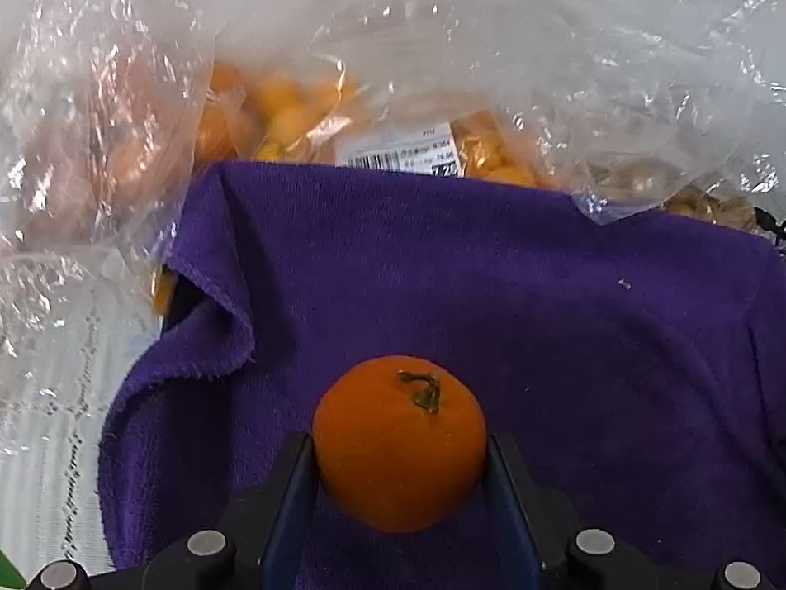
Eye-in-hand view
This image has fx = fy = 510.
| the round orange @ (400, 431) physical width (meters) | 0.039 |
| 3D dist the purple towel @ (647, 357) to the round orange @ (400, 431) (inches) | 6.7 |
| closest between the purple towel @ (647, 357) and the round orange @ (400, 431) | round orange |
